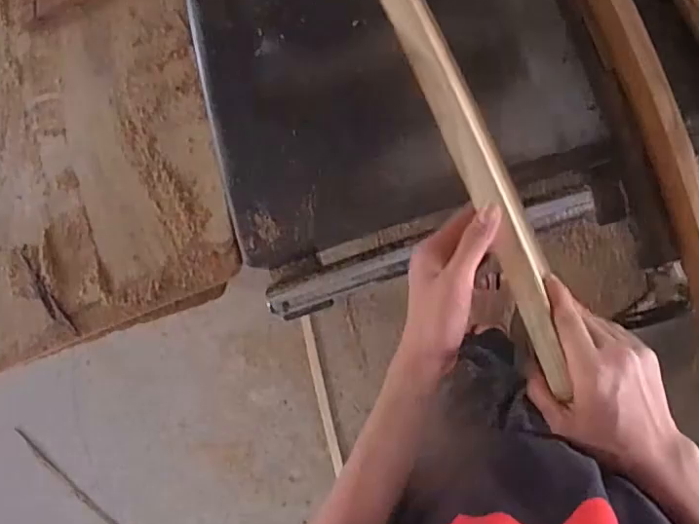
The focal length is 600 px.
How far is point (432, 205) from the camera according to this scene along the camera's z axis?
61.9cm

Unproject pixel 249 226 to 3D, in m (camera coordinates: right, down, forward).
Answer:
(-0.109, -0.040, 0.647)

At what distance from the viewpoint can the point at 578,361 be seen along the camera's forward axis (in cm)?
39.2

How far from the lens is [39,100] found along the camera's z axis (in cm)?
75.9

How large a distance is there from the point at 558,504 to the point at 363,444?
0.167m

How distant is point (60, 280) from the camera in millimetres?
714

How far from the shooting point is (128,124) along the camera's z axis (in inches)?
28.01

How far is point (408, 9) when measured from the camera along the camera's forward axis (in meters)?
0.469

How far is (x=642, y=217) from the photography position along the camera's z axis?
54.4cm

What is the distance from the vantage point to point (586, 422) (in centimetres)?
38.7

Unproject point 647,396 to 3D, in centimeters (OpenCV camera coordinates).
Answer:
(20.9, 9.3, 37.9)

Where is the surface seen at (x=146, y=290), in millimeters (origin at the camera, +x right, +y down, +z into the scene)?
(-242, 30, 685)

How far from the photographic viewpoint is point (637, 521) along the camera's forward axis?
31.5 centimetres
